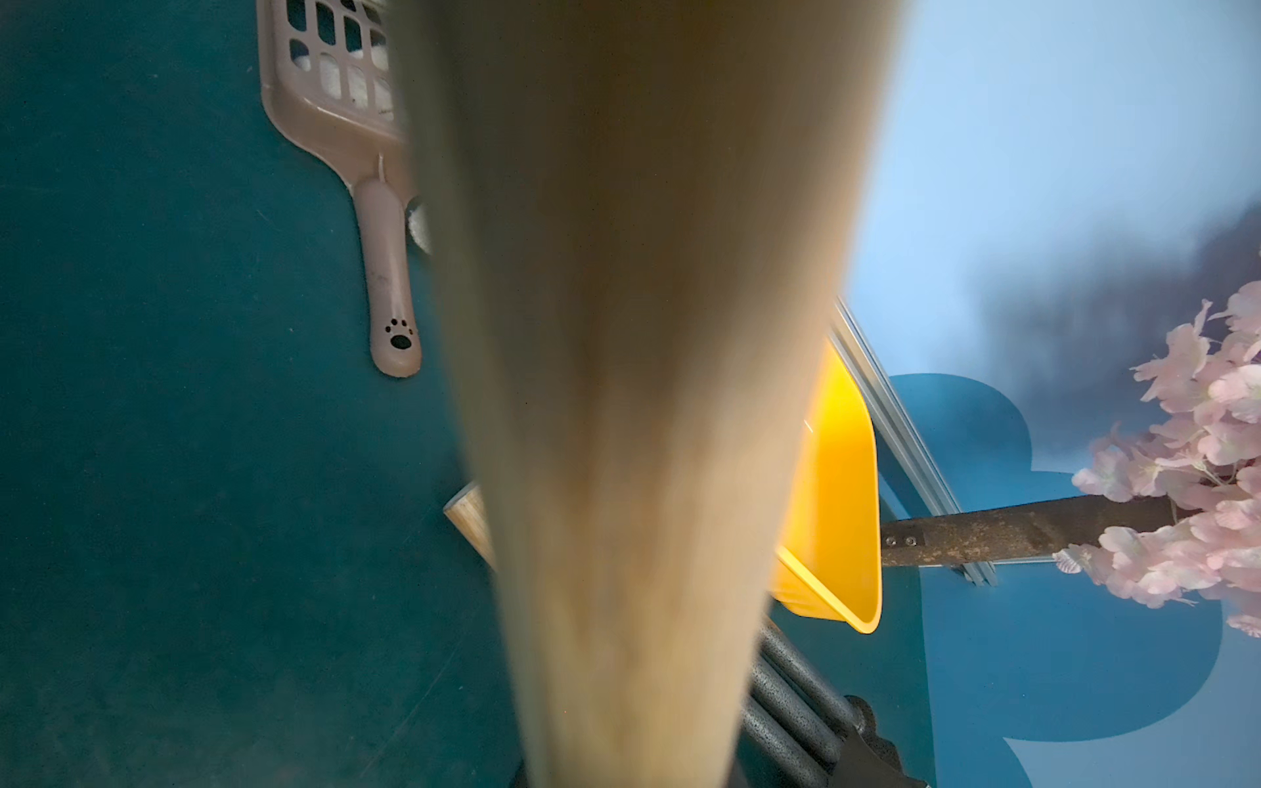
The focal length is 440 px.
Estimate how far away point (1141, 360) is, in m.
0.438
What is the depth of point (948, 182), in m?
0.373
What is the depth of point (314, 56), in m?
0.184
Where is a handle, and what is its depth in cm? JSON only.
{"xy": [378, 206], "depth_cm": 20.3}
